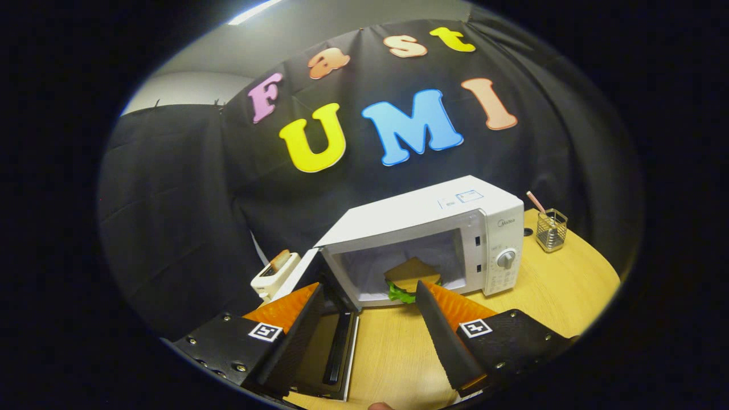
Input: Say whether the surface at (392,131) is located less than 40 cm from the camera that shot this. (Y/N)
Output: N.
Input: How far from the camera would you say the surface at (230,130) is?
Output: About 81.1 cm.
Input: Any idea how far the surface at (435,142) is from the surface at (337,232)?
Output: My estimate is 53.5 cm.
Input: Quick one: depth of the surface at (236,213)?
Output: Roughly 85.7 cm from the viewpoint.
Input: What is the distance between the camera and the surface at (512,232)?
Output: It's 23.6 cm away.
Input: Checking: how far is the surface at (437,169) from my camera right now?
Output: Close to 66.4 cm.
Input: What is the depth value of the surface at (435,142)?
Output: Its depth is about 63.1 cm.
